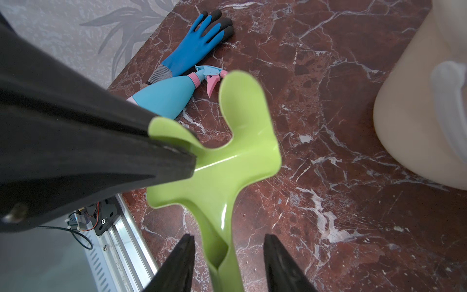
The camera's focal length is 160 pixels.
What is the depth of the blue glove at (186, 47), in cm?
38.5
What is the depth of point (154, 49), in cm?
48.7
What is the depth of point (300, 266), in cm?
23.3
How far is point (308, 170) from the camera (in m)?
0.263
